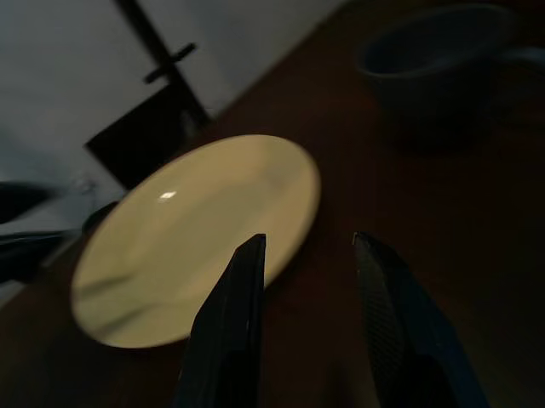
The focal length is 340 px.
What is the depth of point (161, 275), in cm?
25.3
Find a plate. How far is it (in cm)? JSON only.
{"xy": [157, 255], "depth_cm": 27.5}
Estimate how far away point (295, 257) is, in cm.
20.8
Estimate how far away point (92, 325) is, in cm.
22.9
